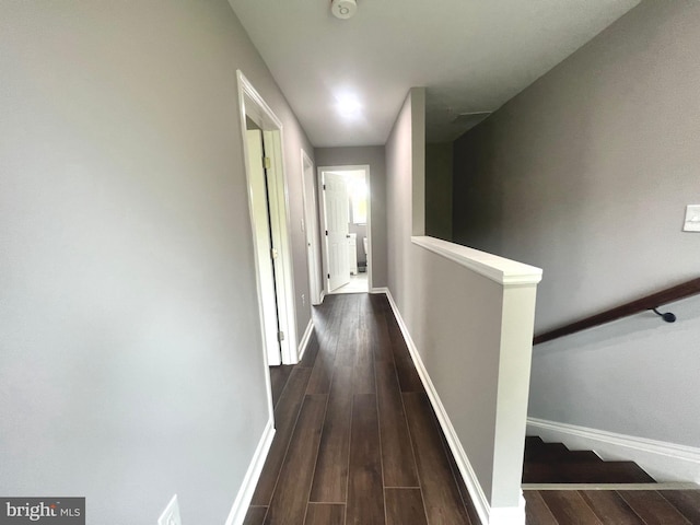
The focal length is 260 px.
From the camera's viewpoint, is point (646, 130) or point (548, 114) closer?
point (646, 130)

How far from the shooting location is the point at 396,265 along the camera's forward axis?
3289 mm

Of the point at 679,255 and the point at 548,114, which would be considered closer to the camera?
the point at 679,255

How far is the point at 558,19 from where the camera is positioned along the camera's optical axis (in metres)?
1.50

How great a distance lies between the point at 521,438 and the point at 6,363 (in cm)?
147

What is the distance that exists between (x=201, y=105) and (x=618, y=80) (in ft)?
7.53

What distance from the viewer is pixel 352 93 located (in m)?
2.30

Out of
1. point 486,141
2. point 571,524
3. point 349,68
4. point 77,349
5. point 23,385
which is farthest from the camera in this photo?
point 486,141

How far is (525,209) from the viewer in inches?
95.1

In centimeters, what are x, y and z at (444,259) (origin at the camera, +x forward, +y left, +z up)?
(152, -55, 2)

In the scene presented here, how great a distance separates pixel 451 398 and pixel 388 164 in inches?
122

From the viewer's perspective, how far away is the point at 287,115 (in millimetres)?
2381

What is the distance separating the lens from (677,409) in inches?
56.9

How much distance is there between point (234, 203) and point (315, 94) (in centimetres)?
158

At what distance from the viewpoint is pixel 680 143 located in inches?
51.9

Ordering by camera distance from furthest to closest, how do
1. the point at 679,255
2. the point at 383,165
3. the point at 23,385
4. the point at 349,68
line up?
the point at 383,165 > the point at 349,68 > the point at 679,255 > the point at 23,385

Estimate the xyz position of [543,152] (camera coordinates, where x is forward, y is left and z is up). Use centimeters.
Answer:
(217, -161, 92)

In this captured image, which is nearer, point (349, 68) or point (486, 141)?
point (349, 68)

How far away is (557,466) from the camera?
1.56m

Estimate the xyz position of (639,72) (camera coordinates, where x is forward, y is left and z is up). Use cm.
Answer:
(145, -161, 106)

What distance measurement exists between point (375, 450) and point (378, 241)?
3171 millimetres

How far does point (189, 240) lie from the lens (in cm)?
91

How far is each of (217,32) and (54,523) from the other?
1655 millimetres
